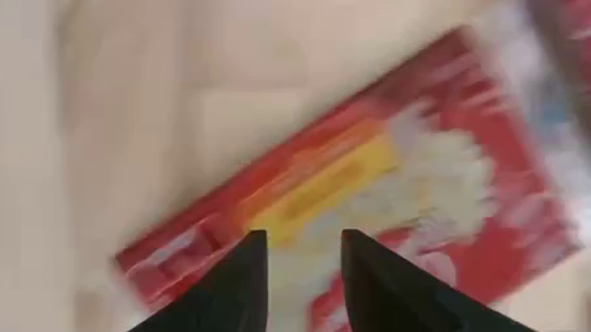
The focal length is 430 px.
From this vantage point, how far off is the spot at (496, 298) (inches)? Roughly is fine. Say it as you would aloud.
seven inches

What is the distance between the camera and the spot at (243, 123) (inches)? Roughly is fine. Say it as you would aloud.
six inches

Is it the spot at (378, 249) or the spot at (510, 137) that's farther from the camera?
the spot at (510, 137)

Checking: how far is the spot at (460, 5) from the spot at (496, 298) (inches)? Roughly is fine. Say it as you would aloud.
five inches

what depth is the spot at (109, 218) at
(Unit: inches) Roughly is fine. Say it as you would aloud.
six inches

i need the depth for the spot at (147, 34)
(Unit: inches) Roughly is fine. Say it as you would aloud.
six inches

